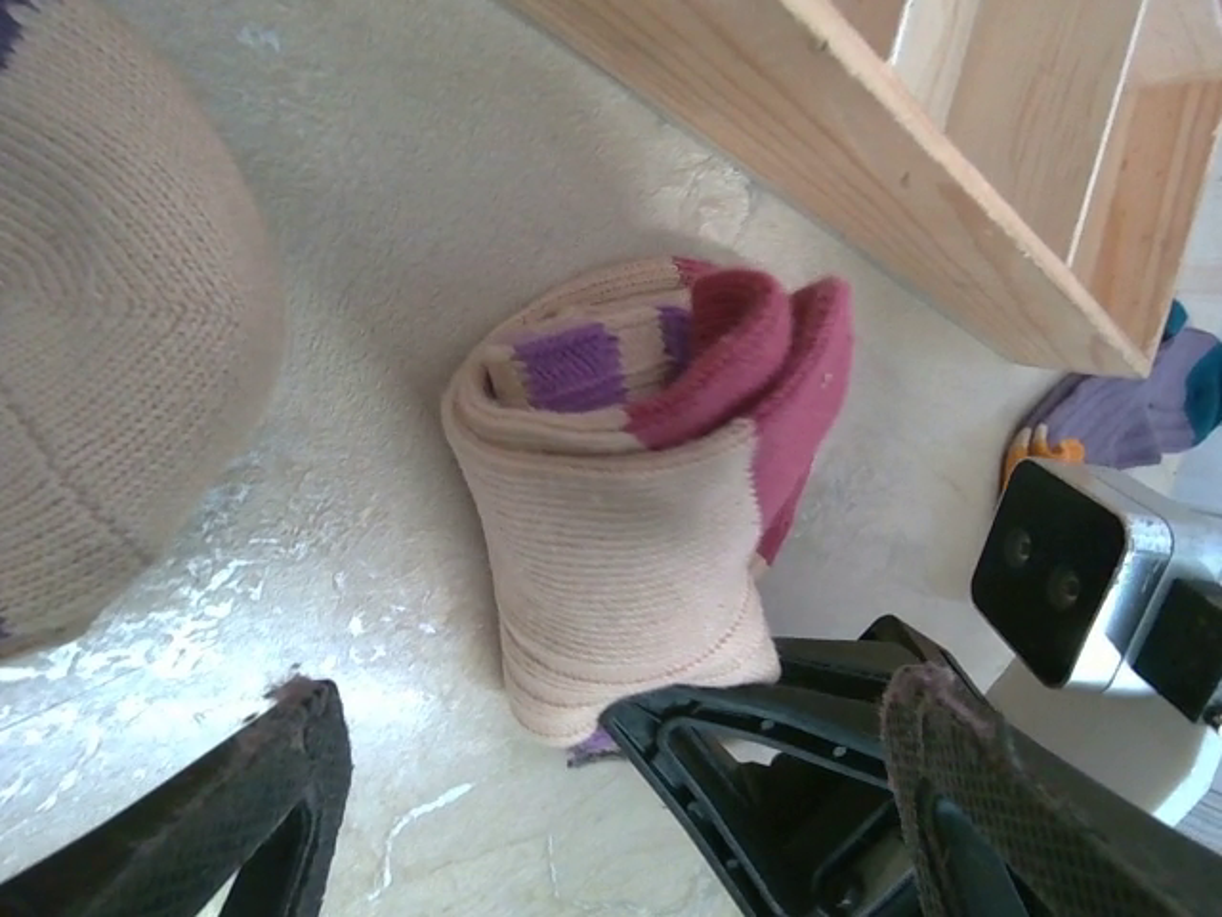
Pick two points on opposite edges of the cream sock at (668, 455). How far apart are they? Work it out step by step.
Real size ≈ 8.6 cm
Edge pixels: (624, 267), (722, 685)
Size in the image = √((722 − 624)² + (685 − 267)²) = 429 px
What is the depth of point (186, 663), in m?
0.12
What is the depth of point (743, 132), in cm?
15.9
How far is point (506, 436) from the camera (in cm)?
12.0
